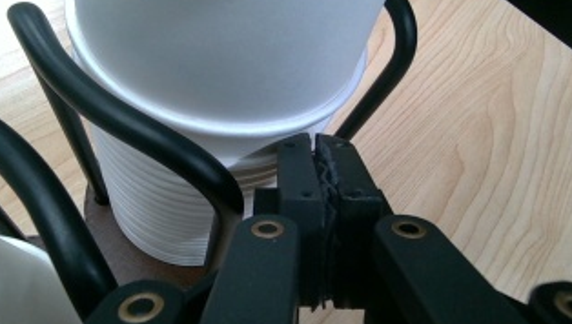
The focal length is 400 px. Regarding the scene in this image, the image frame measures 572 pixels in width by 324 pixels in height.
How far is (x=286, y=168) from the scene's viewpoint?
0.278ft

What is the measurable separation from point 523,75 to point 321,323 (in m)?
0.274

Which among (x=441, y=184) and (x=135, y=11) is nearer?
(x=135, y=11)

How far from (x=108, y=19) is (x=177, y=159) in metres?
0.028

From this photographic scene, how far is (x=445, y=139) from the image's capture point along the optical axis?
0.271 m

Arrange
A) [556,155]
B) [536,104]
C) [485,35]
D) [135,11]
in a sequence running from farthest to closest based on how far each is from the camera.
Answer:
[485,35]
[536,104]
[556,155]
[135,11]

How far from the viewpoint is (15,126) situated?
19.4 cm

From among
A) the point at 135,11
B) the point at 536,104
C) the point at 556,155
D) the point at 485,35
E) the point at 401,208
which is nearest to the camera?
the point at 135,11

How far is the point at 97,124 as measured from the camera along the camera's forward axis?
0.212 ft

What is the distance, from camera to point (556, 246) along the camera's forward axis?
25.2 centimetres

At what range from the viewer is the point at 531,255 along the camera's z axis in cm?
24.4

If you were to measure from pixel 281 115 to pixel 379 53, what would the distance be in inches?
9.14

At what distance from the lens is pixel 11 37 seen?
0.716 ft

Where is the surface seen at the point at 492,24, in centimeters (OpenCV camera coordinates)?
(18.4, -12.3, 35.6)

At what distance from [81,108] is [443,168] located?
237 millimetres

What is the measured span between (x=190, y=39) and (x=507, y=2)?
410mm

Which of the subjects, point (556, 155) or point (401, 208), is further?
point (556, 155)

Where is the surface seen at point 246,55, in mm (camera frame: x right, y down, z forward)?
(-7, -20, 72)

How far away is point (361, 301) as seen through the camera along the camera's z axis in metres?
0.082

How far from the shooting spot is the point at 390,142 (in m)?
0.256

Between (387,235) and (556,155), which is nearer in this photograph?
(387,235)

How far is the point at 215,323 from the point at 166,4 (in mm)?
48

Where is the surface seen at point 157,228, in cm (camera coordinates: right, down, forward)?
(-4.3, 2.2, 13.1)
